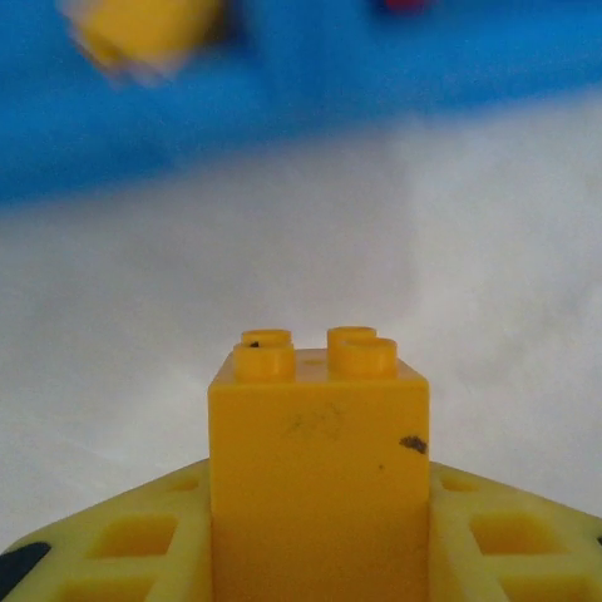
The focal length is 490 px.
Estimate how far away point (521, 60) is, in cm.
14.4
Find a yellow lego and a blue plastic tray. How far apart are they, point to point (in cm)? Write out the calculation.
Yellow lego: pixel (124, 34), depth ≈ 14.8 cm
Blue plastic tray: pixel (24, 122), depth ≈ 12.1 cm
Gap across the image ≈ 3.9 cm
Depth gap = 14.8 - 12.1 = 2.7 cm
Straight-line distance = sqrt(gap across the image^2 + depth gap^2) = sqrt(3.9^2 + 2.7^2) = 4.7 cm
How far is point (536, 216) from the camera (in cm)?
19.0
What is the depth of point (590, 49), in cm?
14.8
